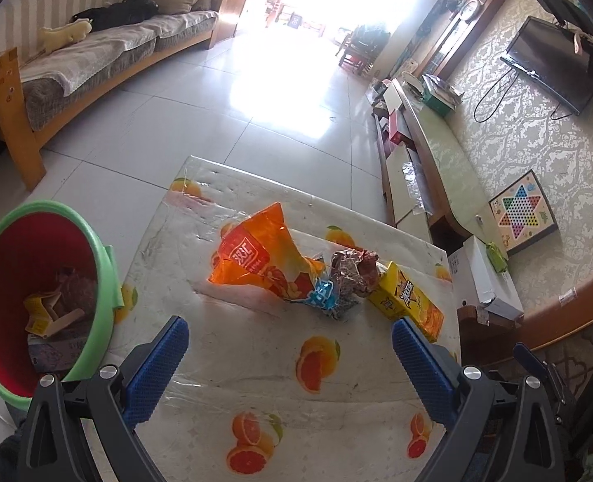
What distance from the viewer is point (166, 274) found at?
260 mm

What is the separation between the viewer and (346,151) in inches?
54.75

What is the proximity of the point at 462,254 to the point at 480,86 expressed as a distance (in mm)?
1325

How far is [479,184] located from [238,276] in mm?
1284

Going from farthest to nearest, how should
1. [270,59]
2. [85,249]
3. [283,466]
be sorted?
[270,59] > [85,249] > [283,466]

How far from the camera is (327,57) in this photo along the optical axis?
8.626ft

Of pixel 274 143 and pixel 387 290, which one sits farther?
pixel 274 143

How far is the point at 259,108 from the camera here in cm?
131.6

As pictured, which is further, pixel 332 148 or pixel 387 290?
pixel 332 148

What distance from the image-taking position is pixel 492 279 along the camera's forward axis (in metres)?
0.595

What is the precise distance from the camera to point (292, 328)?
0.286 meters

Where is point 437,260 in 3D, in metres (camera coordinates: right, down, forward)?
(0.287, 0.038, 0.459)

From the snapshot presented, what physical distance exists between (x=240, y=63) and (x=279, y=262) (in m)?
2.041

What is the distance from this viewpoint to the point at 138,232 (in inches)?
27.67

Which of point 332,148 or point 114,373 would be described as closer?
point 114,373

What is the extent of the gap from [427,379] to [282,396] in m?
0.213

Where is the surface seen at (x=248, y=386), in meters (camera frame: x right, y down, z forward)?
(-0.050, 0.153, 0.232)

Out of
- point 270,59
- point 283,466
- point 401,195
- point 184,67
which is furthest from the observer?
point 270,59

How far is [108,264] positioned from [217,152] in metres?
0.903

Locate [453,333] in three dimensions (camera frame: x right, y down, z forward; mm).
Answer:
(288, 166, 376)

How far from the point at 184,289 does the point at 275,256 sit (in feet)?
0.366

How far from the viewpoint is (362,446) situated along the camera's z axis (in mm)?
229

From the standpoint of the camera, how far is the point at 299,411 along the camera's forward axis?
0.769 feet
